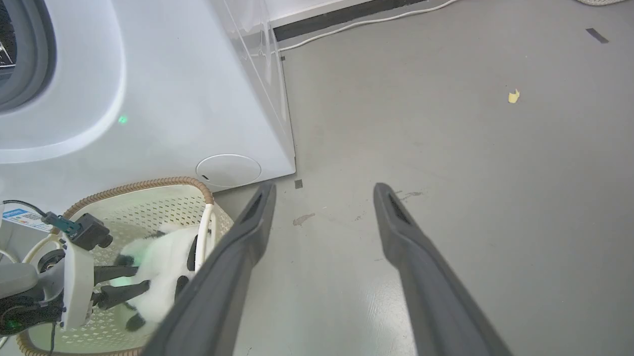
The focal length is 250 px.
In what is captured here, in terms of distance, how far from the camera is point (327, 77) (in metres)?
0.664

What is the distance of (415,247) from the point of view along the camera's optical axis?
0.078 m

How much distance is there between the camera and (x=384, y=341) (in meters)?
0.365

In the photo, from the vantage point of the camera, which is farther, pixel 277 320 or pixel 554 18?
pixel 554 18

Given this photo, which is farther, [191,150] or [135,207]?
[135,207]

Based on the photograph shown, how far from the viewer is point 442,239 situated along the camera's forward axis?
420 millimetres

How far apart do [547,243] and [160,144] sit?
0.627 m

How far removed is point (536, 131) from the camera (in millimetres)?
481

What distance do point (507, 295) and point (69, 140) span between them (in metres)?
0.691

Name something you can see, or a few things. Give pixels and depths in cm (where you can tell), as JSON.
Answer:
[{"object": "white washing machine", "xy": [147, 98], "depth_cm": 29.1}, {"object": "white cable", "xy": [376, 21]}, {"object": "wall", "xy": [308, 6]}]

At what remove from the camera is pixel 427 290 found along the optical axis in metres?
0.066

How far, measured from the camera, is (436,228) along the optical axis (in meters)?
0.429

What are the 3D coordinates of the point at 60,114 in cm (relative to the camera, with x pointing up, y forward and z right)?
(8.5, 30.8, -33.9)

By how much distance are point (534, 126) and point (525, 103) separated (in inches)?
2.48

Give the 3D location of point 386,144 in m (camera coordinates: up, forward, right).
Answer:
(0.073, 0.530, 0.150)

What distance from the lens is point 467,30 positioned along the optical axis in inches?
25.61

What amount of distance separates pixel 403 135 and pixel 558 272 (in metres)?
0.347

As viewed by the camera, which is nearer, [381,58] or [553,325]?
[553,325]
